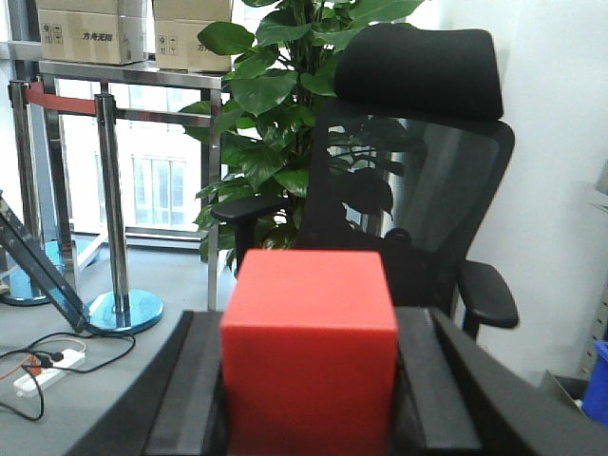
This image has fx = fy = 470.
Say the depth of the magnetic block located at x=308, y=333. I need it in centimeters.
8.2

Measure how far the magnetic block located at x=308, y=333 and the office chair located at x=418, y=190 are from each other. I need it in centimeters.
108.3

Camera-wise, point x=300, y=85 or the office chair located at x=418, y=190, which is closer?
office chair located at x=418, y=190

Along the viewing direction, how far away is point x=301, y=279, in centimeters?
9.5

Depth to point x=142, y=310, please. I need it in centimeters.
191.8

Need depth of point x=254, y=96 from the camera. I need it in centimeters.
138.4

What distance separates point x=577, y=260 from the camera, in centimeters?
118.3

